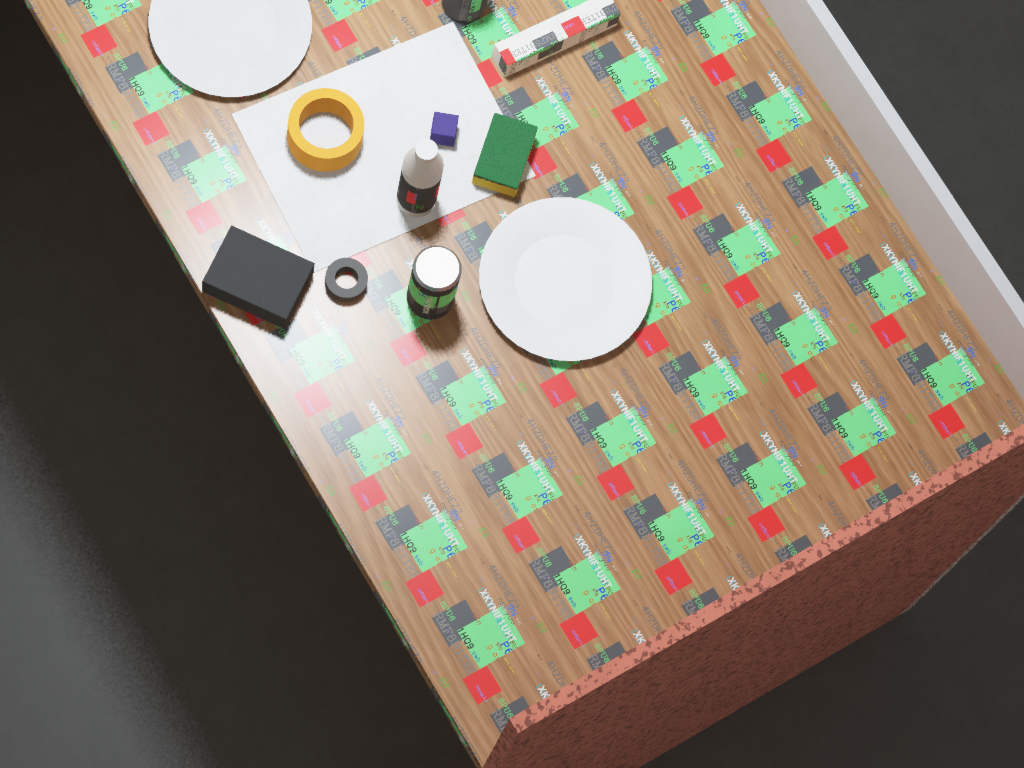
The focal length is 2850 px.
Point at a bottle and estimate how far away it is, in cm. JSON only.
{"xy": [420, 179], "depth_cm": 385.1}
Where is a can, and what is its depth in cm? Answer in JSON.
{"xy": [433, 282], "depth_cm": 381.8}
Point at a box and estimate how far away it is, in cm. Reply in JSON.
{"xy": [258, 277], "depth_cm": 387.8}
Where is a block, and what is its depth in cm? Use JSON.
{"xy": [444, 128], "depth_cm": 398.2}
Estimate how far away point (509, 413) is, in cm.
390.1
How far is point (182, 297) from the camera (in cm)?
488.5
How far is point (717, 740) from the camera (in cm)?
474.7
